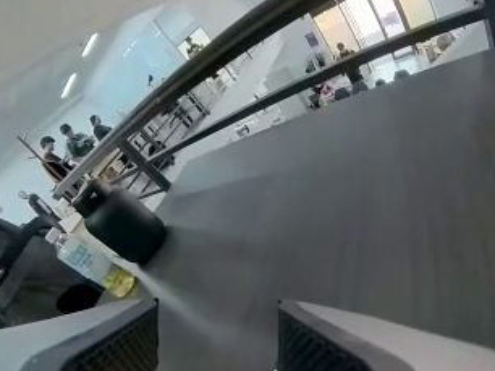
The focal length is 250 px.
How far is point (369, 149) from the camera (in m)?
0.382
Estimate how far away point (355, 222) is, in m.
0.314
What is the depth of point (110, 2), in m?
2.808
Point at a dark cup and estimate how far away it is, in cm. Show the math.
Location: (120, 232)
Edges: (102, 242), (138, 197)
Apparent span = sqrt((138 - 102)**2 + (242 - 197)**2) = 58 px
True span ~ 13.4 cm
Distance = focal length * true span / apparent span = 250 * 13.4 / 58 = 57.8 cm
